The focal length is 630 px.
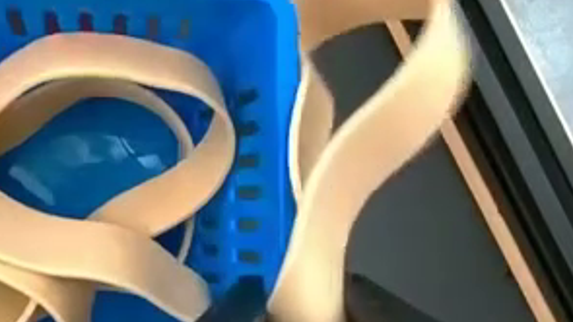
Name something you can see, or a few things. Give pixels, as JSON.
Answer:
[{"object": "tan band", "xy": [366, 101]}]

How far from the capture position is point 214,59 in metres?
0.14

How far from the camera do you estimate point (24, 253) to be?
0.12m

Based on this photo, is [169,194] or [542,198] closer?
[169,194]

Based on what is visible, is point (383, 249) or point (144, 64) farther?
point (383, 249)

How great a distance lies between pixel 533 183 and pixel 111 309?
0.13 meters

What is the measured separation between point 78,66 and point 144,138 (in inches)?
1.72

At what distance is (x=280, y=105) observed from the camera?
0.404ft

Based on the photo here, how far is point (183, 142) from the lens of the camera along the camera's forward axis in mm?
165

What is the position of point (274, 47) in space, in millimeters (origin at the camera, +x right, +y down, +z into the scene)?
(-3, -22, 125)

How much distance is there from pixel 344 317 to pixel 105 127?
3.76 inches

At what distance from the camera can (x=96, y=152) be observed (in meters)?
0.17

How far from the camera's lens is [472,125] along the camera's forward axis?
0.644 ft

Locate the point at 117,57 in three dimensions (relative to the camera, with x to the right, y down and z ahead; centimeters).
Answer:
(-3.5, -2.1, 12.9)

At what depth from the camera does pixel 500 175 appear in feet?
0.65

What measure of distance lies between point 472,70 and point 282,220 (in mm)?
93

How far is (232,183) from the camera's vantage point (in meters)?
0.15

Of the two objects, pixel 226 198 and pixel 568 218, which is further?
pixel 568 218
